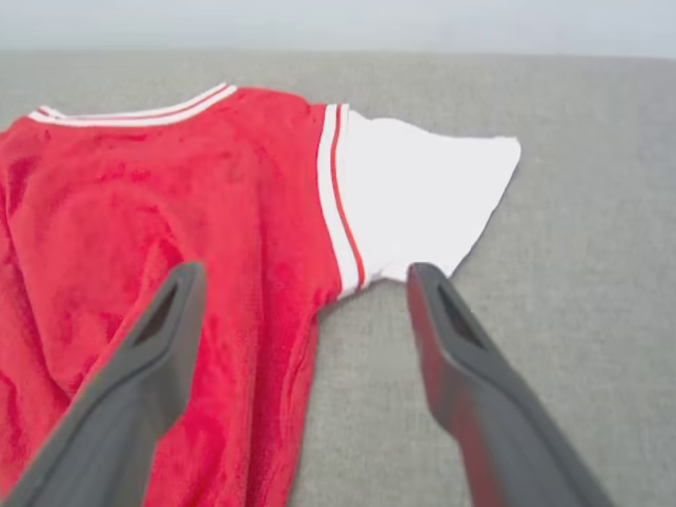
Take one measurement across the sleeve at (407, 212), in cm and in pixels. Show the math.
Physical size: about 9.7 cm
Endpoints: (323, 196), (484, 227)
Size in the image = sqrt((484 - 323)^2 + (227 - 196)^2) = 164 px
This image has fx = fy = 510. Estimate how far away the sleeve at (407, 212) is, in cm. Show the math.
Distance = focal length * physical size / size in the image = 510 * 9.7 / 164 = 30.2 cm
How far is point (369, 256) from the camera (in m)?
0.28
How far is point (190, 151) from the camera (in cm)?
34.1
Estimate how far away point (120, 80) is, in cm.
43.4
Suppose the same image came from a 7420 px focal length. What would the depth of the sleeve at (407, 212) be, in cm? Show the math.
Distance = focal length * physical size / size in the image = 7420 * 9.7 / 164 = 438.9 cm
